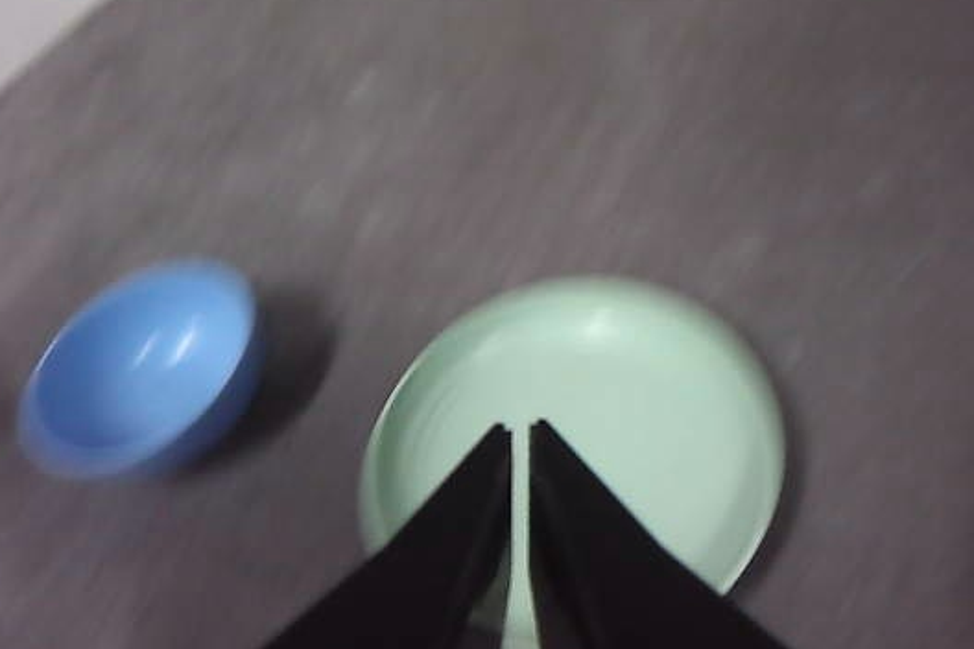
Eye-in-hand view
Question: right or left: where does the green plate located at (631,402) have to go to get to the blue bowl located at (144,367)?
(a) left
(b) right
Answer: (a) left

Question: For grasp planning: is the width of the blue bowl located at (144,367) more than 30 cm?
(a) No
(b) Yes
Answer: (a) No

